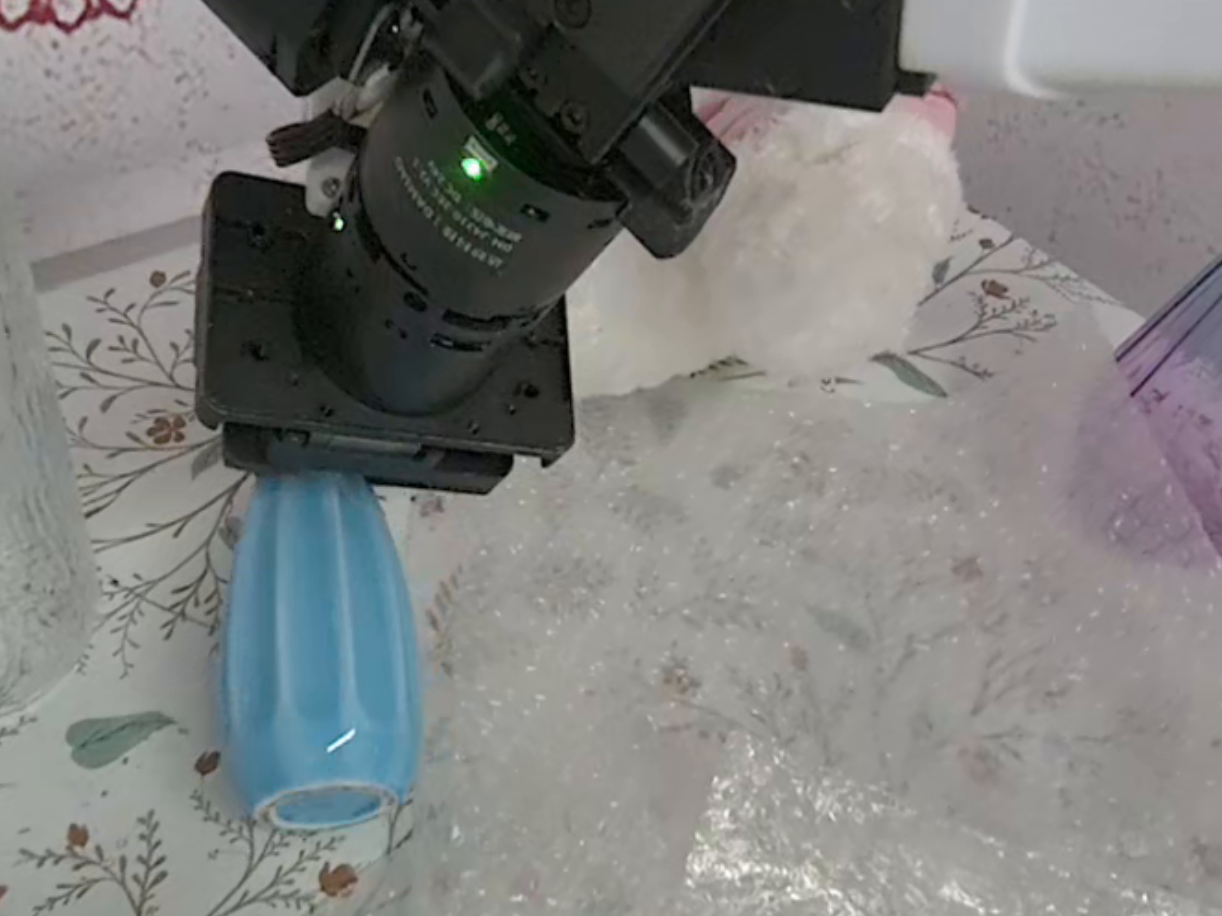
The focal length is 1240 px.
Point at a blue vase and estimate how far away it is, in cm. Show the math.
Position in the image: (317, 599)
Endpoints: (222, 652), (417, 652)
Apparent size = 417 - 222 = 195 px
Actual size ≈ 5.3 cm
Depth = focal length * actual size / apparent size = 1240 * 5.3 / 195 = 33.7 cm
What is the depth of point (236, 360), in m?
0.290
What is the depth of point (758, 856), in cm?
38.0
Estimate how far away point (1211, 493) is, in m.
0.487
